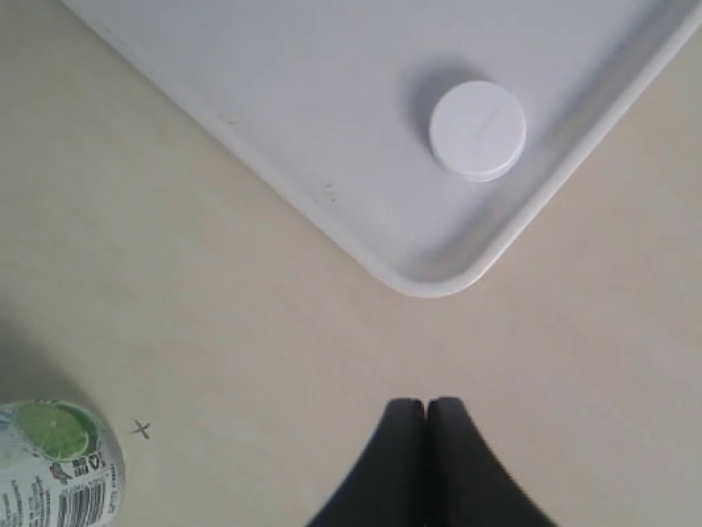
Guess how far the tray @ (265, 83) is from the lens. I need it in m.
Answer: 0.291 meters
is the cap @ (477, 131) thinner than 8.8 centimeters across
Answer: yes
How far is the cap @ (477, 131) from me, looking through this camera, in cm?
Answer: 26.9 centimeters
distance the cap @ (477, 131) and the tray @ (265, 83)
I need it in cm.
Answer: 9.9 centimeters
